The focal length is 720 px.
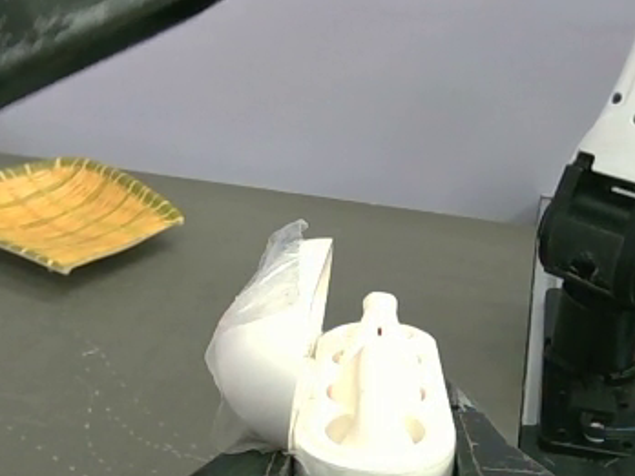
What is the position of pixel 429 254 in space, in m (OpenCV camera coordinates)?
(0.106, 0.016, 0.670)

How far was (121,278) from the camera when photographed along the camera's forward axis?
62.5cm

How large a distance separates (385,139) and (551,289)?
28.7 centimetres

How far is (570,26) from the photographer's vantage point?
27.92 inches

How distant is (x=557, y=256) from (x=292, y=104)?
44.6 centimetres

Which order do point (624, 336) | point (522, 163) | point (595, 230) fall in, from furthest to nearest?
point (522, 163) → point (624, 336) → point (595, 230)

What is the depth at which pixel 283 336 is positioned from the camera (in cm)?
10.4

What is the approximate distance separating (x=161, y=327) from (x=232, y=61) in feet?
1.22

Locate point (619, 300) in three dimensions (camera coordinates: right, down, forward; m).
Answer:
(0.187, 0.038, 0.426)

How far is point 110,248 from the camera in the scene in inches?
24.39

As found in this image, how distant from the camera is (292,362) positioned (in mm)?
102

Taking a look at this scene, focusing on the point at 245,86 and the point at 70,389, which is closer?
the point at 70,389

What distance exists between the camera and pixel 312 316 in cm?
11.7

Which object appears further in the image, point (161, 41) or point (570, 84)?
point (161, 41)

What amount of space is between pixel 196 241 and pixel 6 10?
576 mm

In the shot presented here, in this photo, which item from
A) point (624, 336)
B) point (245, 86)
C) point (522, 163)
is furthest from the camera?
point (245, 86)

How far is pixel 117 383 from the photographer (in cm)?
49.4

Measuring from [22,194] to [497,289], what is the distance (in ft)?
1.57

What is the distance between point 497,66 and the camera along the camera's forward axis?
29.25 inches

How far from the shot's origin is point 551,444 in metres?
0.43

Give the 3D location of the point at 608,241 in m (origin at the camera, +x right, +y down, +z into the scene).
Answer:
(0.174, 0.002, 0.417)

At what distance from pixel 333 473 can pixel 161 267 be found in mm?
567
